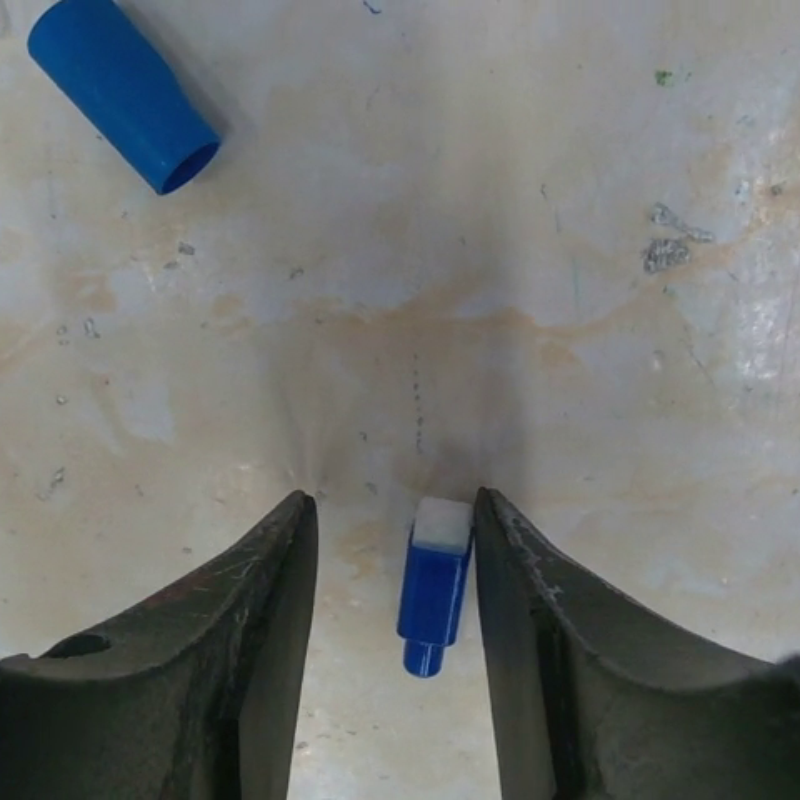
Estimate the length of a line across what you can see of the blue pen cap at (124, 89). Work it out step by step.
Actual span ≈ 1.6 cm
Edges: (91, 120), (160, 58)
Span in pixels = √((160 − 91)² + (120 − 58)²) = 93 px
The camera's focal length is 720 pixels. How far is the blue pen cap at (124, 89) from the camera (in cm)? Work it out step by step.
Distance = focal length × actual span / span in pixels = 720 × 1.6 / 93 = 12.4 cm
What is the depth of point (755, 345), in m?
0.131
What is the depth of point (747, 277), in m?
0.127
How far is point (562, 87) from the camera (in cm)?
12.0
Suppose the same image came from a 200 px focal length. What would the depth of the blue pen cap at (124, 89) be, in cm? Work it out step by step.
Distance = focal length × actual span / span in pixels = 200 × 1.6 / 93 = 3.4 cm
